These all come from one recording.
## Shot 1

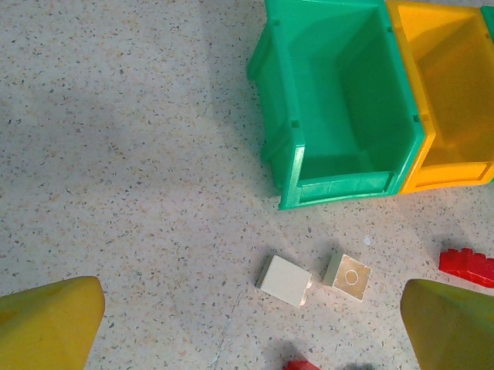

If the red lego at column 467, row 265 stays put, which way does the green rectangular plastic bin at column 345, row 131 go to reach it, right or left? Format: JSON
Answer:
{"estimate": "right"}
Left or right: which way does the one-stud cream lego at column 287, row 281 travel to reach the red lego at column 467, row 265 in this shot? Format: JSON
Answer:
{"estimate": "right"}
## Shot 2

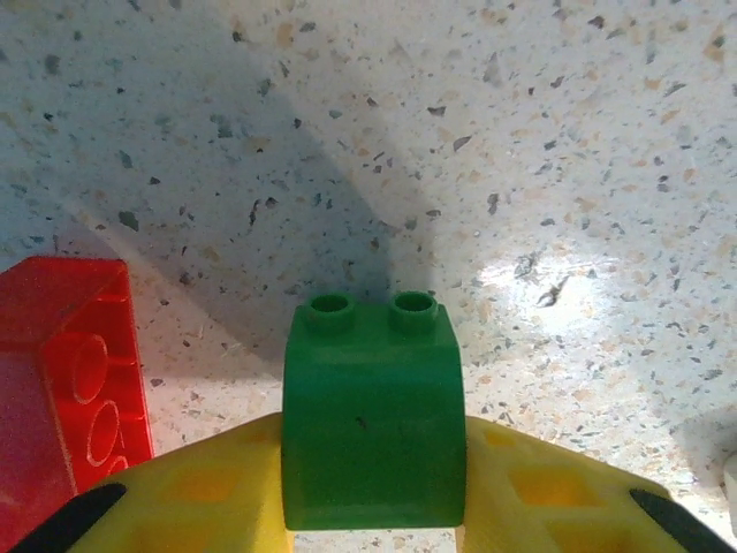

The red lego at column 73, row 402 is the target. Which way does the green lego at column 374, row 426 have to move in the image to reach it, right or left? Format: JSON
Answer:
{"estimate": "left"}
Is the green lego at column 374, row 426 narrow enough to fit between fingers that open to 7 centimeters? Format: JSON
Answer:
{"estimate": true}
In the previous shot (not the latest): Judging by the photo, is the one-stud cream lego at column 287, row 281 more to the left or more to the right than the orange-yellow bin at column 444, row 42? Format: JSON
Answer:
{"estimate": "left"}
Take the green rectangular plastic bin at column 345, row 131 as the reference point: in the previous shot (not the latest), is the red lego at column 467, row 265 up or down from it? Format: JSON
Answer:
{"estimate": "down"}
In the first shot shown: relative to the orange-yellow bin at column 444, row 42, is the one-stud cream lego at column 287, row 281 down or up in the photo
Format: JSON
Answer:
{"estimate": "down"}
